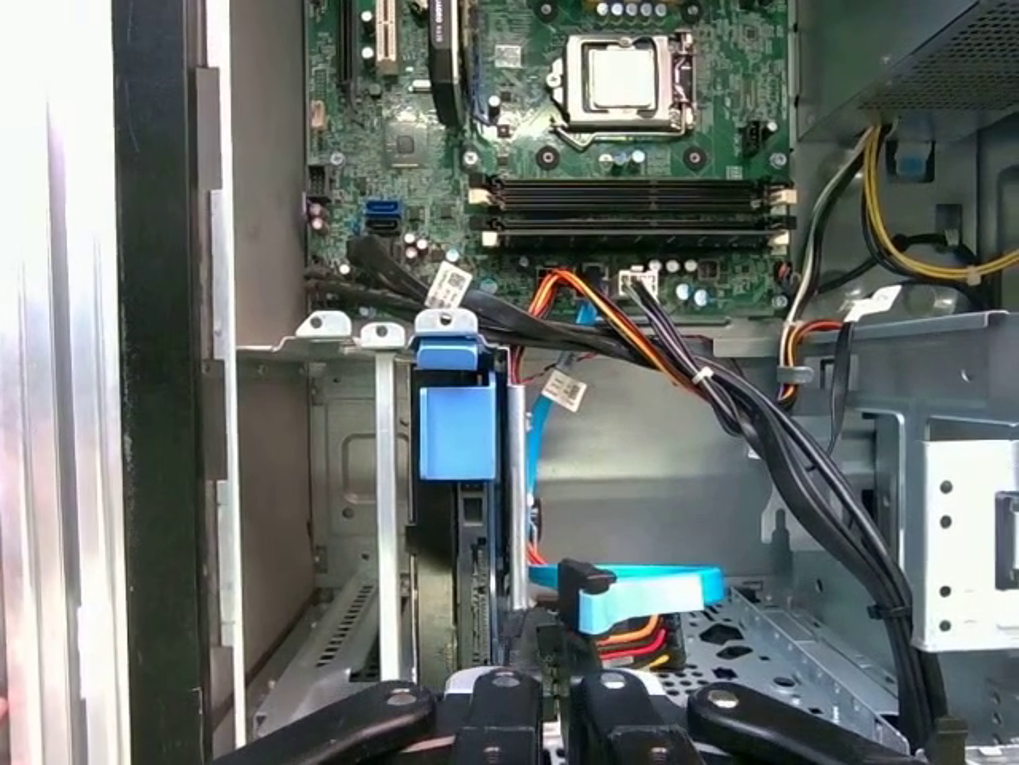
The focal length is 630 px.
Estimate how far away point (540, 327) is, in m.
0.252
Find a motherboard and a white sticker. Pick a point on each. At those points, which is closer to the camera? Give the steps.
Motherboard: pixel (515, 139), depth ≈ 31.5 cm
White sticker: pixel (567, 391), depth ≈ 28.1 cm
Comparison: 28.1 < 31.5
Closer: white sticker
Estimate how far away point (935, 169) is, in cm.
33.4
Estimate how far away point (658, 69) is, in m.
0.314
